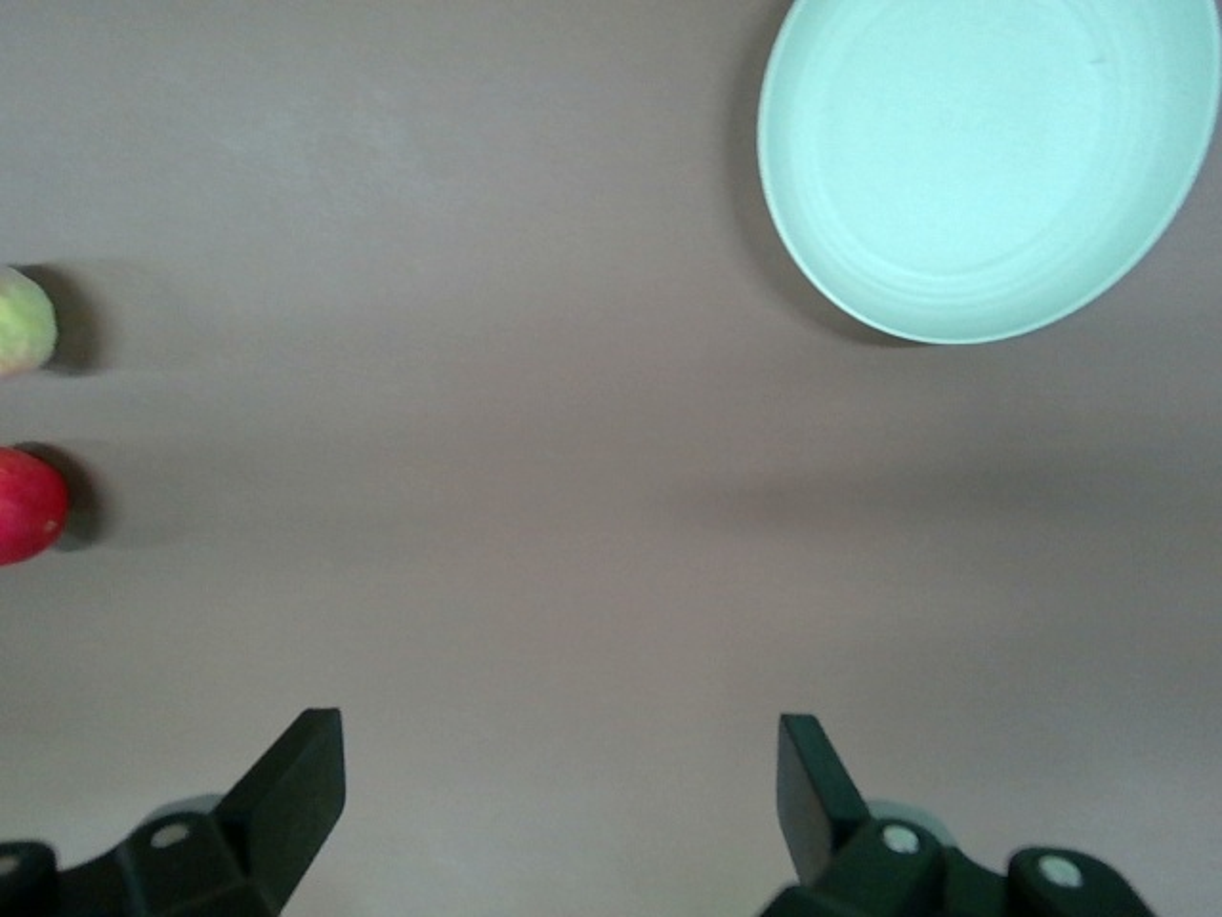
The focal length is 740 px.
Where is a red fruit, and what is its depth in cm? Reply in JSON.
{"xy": [31, 486], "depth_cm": 46.9}
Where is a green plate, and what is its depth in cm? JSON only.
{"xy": [978, 161], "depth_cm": 40.6}
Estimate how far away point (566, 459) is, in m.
0.481
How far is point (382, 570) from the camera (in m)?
0.517
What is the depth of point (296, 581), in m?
0.525
